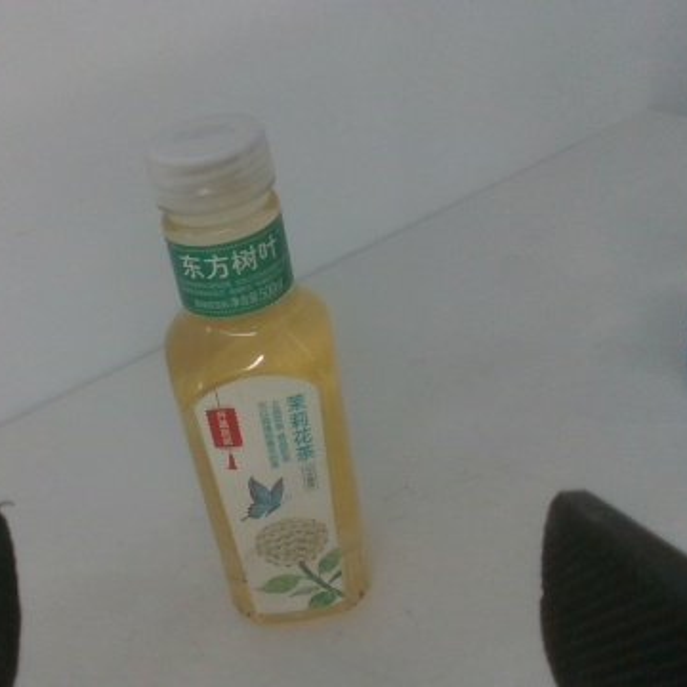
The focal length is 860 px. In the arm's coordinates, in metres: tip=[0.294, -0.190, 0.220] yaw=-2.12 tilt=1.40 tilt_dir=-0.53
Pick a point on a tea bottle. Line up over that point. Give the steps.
Tea bottle: at (254, 390)
Where the gripper would land: below the picture
Gap right in the picture ≈ -0.014 m
Gap up in the picture ≈ 0.152 m
Picture right, in the arm's axes = (cos(yaw), sin(yaw)) = (cos(-2.12), sin(-2.12)) = (-0.522, -0.853)
Picture up, in the arm's axes = (-sin(yaw), cos(yaw)) = (0.853, -0.522)
Move = gap right × picture right + gap up × picture up = -0.014 × (-0.522, -0.853) + 0.152 × (0.853, -0.522) = (0.137, -0.067) m
Target = tip + move = (0.294, -0.190) + (0.137, -0.067) = (0.431, -0.257) m
Distance to move = √(0.137² + (-0.067)²) = 0.153 m
Lined up to begin with (within 0.02 m)? 0.153 ≥ 0.02, so no
